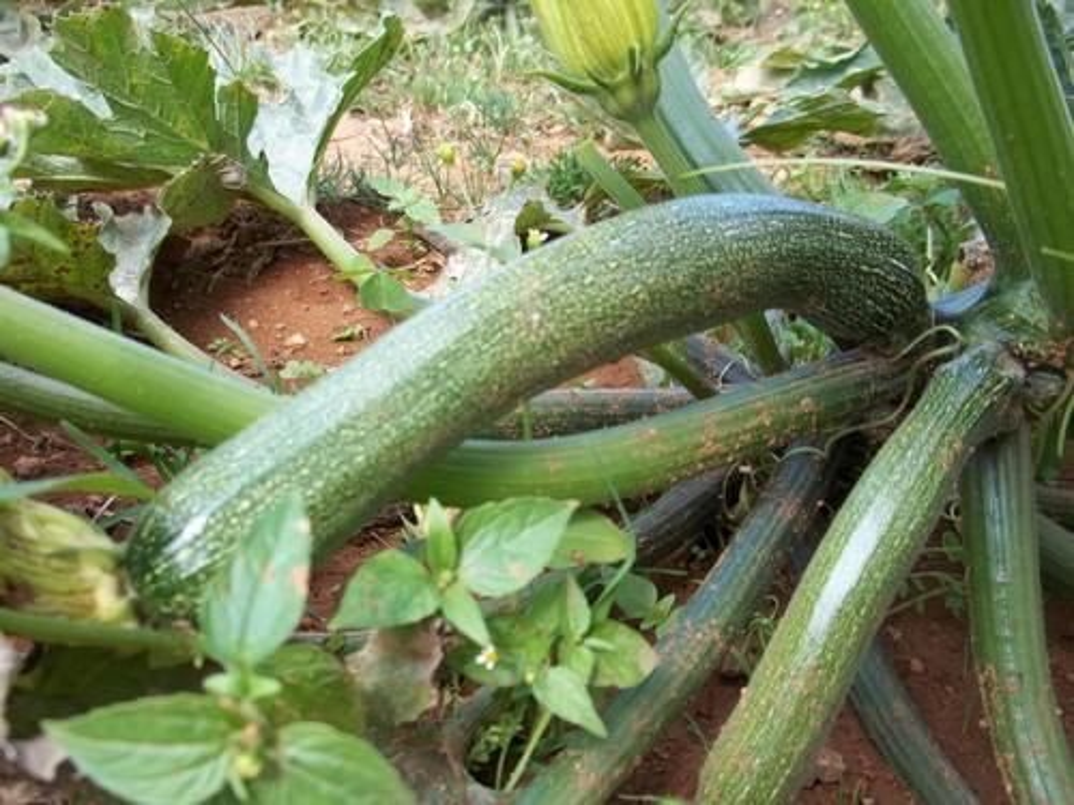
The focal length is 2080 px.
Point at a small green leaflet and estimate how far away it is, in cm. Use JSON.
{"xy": [260, 589], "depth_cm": 63.5}
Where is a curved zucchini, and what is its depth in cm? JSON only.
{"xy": [520, 357], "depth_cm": 77.2}
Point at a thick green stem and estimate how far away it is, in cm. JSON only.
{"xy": [660, 438], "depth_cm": 85.3}
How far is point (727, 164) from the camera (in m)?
1.002
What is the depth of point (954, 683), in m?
0.950
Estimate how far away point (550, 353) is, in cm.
78.2
